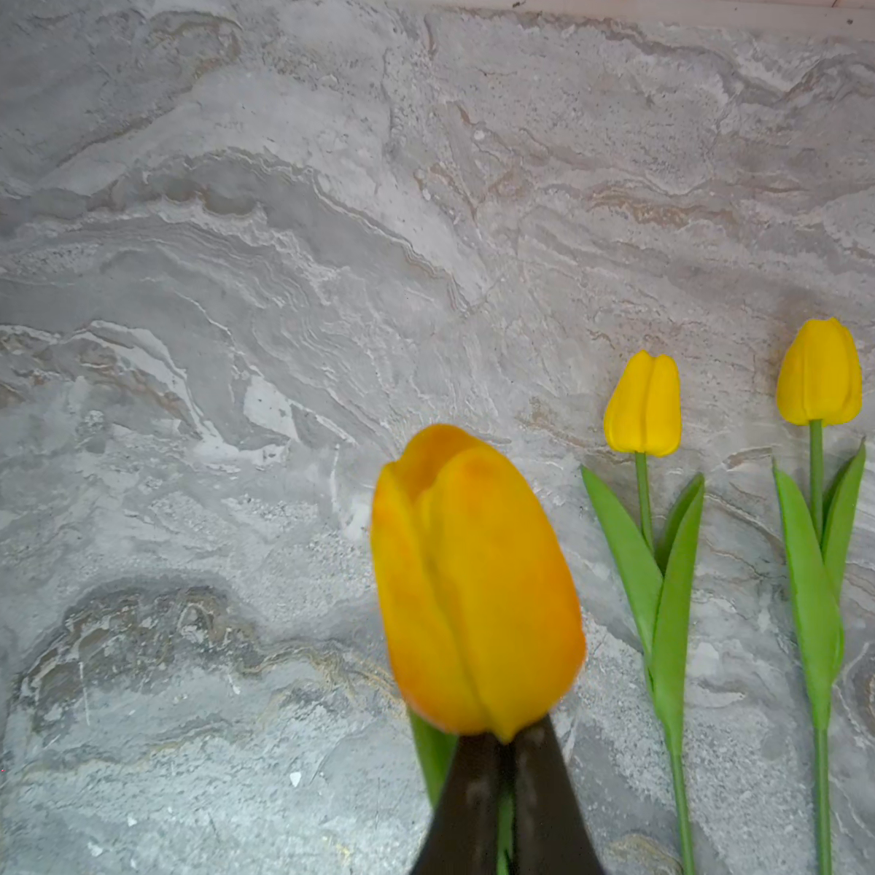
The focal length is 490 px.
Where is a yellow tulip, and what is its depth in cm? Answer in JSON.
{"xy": [642, 424], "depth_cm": 21.1}
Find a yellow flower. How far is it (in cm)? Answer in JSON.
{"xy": [822, 380], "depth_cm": 21.3}
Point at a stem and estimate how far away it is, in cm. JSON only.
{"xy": [642, 472], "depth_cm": 22.3}
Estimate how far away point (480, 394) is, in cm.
24.6
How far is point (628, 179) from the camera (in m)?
0.26
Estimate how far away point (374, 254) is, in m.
0.26
